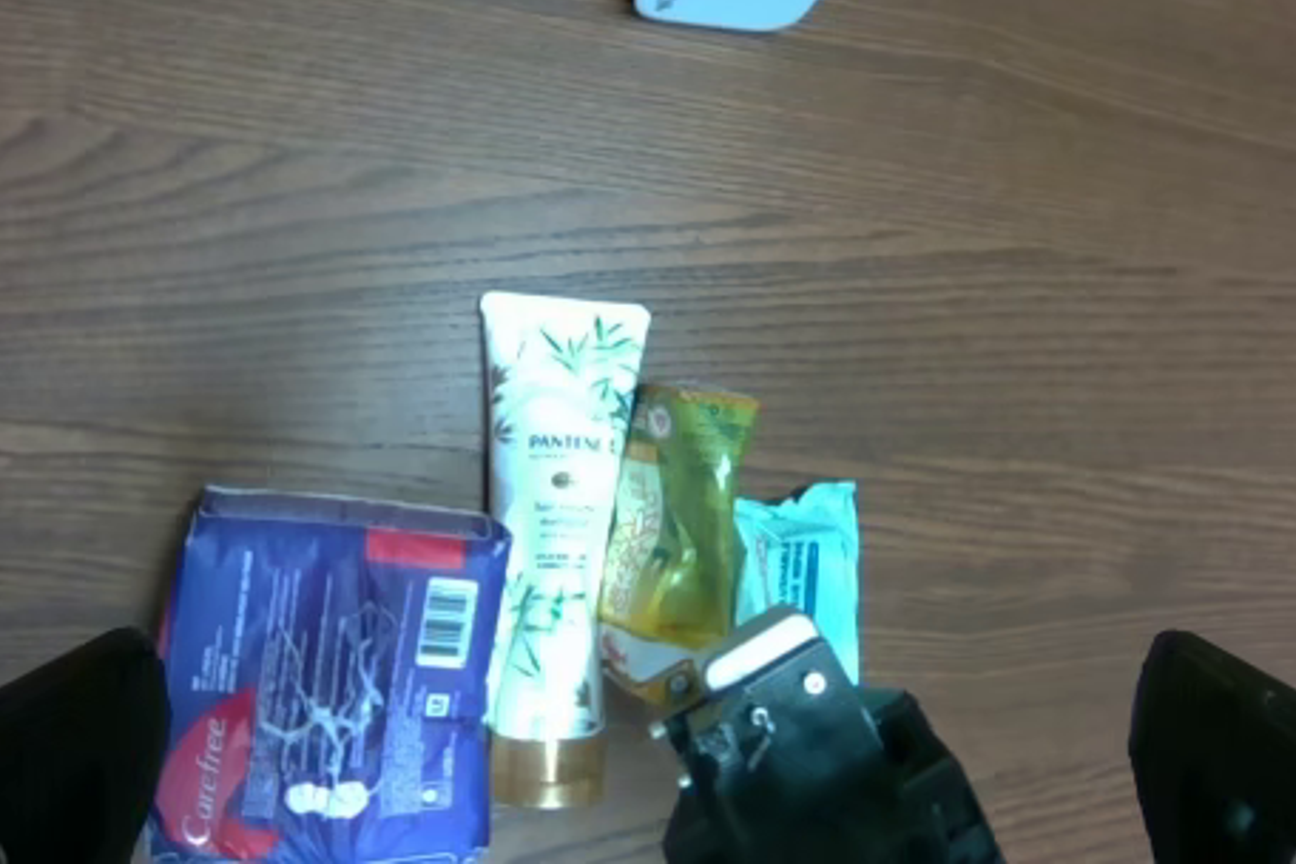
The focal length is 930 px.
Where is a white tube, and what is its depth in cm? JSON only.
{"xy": [564, 342], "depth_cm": 41.2}
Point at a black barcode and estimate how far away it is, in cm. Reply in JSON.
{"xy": [450, 603], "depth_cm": 35.1}
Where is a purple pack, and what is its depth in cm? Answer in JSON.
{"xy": [331, 621], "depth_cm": 33.5}
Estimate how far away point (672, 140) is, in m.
0.45
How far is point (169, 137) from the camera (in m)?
0.38
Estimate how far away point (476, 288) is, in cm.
41.9
